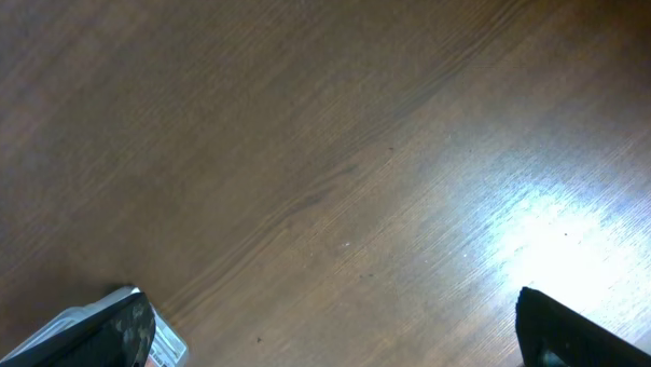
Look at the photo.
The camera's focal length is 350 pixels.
3D distance between the surface at column 531, row 24 and the surface at column 31, row 59 (inches): 22.0
lens-to-surface at column 494, row 215 distance (inches): 15.8
the surface at column 357, row 308 to the surface at column 203, row 254 dist (inches): 7.4
the surface at column 203, row 254 distance to camera (inches): 15.7
the surface at column 556, row 230 distance from the surface at column 409, row 170 (inches): 7.3
viewer distance to the surface at column 357, row 308 (inches): 16.0
the surface at column 556, row 230 depth from viewpoint (inches): 15.8
the surface at column 31, row 59 depth value (inches): 15.1
